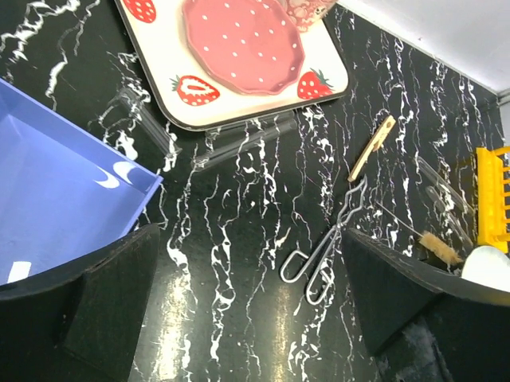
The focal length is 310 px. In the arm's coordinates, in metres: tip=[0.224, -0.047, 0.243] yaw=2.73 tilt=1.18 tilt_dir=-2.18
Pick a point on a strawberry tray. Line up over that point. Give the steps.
Strawberry tray: pixel (263, 71)
Where the gripper would land: (162, 259)
Error right in the image ≈ 0.120 m
Error up in the image ≈ 0.284 m
Image right, in the arm's axes = (cos(yaw), sin(yaw)) = (cos(2.73), sin(2.73)) = (-0.916, 0.400)
Image up, in the arm's axes = (-sin(yaw), cos(yaw)) = (-0.400, -0.916)
Move = error right · image right + error up · image up = 0.120 · (-0.916, 0.400) + 0.284 · (-0.400, -0.916) = (-0.224, -0.212) m
Goal = tip + move = (0.224, -0.047) + (-0.224, -0.212) = (0.000, -0.259) m
Distance to move = √((-0.224)² + (-0.212)²) = 0.308 m
Lined up before moving (within 0.02 m)? 0.308 ≥ 0.02, so no
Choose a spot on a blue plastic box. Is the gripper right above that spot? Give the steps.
Blue plastic box: pixel (73, 195)
Where the gripper would land: (162, 259)
Error right in the image ≈ -0.099 m
Error up in the image ≈ 0.062 m
Image right, in the arm's axes = (cos(yaw), sin(yaw)) = (cos(2.73), sin(2.73)) = (-0.916, 0.400)
Image up, in the arm's axes = (-sin(yaw), cos(yaw)) = (-0.400, -0.916)
Move = error right · image right + error up · image up = -0.099 · (-0.916, 0.400) + 0.062 · (-0.400, -0.916) = (0.066, -0.096) m
Goal = tip + move = (0.224, -0.047) + (0.066, -0.096) = (0.290, -0.143) m
Distance to move = √(0.066² + (-0.096)²) = 0.116 m
Lined up (within 0.02 m)? 0.116 ≥ 0.02, so no
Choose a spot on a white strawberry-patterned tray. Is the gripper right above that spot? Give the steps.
White strawberry-patterned tray: pixel (197, 103)
Where the gripper would land: (162, 259)
Error right in the image ≈ 0.026 m
Error up in the image ≈ 0.206 m
Image right, in the arm's axes = (cos(yaw), sin(yaw)) = (cos(2.73), sin(2.73)) = (-0.916, 0.400)
Image up, in the arm's axes = (-sin(yaw), cos(yaw)) = (-0.400, -0.916)
Move = error right · image right + error up · image up = 0.026 · (-0.916, 0.400) + 0.206 · (-0.400, -0.916) = (-0.106, -0.178) m
Goal = tip + move = (0.224, -0.047) + (-0.106, -0.178) = (0.118, -0.225) m
Distance to move = √((-0.106)² + (-0.178)²) = 0.207 m
Lined up (within 0.02 m)? 0.207 ≥ 0.02, so no
